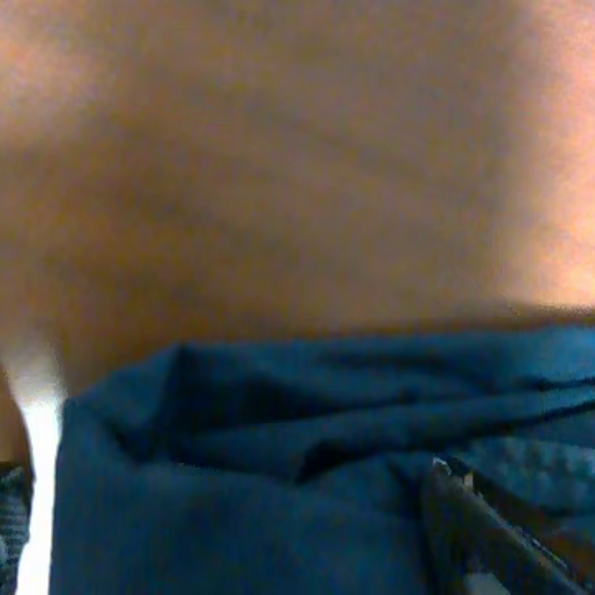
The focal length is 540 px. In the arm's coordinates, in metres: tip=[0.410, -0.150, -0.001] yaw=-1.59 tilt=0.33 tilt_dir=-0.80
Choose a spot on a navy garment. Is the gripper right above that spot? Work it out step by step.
Navy garment: at (356, 437)
Going straight down, the gripper lands at: (219, 488)
Gap right in the picture ~ 0.028 m
Gap up in the picture ~ 0.005 m
Picture right, in the arm's axes = (cos(yaw), sin(yaw)) = (cos(-1.59), sin(-1.59)) = (-0.019, -1.000)
Picture up, in the arm's axes = (-sin(yaw), cos(yaw)) = (1.000, -0.019)
Move = gap right * picture right + gap up * picture up = 0.028 * (-0.019, -1.000) + 0.005 * (1.000, -0.019) = (0.004, -0.028) m
Goal = tip + move = (0.410, -0.150) + (0.004, -0.028) = (0.414, -0.178) m
Distance to move = sqrt(0.004**2 + (-0.028)**2) = 0.028 m
Lined up (within 0.02 m)? 0.028 >= 0.02, so no
